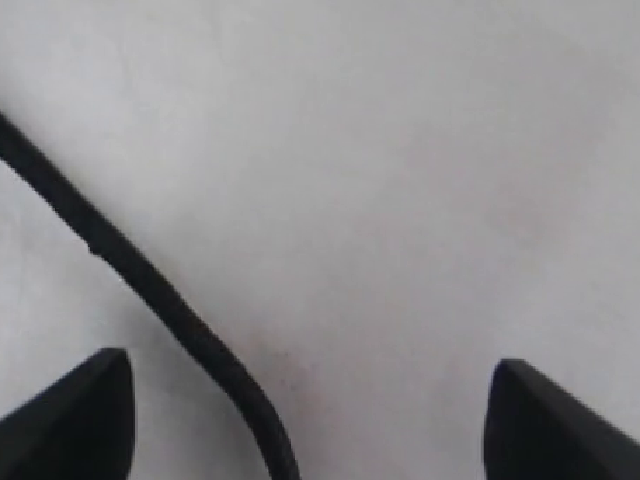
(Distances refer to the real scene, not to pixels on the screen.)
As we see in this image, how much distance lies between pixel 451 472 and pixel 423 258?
53 mm

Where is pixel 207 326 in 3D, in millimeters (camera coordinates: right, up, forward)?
(-26, -20, 160)

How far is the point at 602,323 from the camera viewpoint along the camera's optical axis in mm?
182

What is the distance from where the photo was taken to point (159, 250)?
157 mm

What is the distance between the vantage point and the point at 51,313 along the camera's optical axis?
5.99 inches

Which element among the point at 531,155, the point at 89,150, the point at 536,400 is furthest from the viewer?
the point at 531,155

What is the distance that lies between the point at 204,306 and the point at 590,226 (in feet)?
0.327

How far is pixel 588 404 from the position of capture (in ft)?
0.596

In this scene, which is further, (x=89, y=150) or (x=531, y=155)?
(x=531, y=155)

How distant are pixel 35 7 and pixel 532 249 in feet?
0.425

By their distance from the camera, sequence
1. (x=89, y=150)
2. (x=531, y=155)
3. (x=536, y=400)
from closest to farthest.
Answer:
1. (x=536, y=400)
2. (x=89, y=150)
3. (x=531, y=155)

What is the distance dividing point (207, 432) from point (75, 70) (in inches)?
3.43

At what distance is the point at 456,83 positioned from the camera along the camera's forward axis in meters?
0.170

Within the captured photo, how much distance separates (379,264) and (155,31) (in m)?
0.075

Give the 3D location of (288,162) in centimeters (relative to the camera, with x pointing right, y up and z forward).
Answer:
(-0.7, 1.8, 16.2)

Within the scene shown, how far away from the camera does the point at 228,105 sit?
158 mm

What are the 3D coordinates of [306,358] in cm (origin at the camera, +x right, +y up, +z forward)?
(-0.3, -2.8, 16.5)

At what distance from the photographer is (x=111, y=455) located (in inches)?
4.24

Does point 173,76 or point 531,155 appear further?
point 531,155

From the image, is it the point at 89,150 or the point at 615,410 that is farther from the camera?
the point at 615,410

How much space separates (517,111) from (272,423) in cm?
9.7

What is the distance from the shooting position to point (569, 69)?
6.94 inches

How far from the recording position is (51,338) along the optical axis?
152 mm
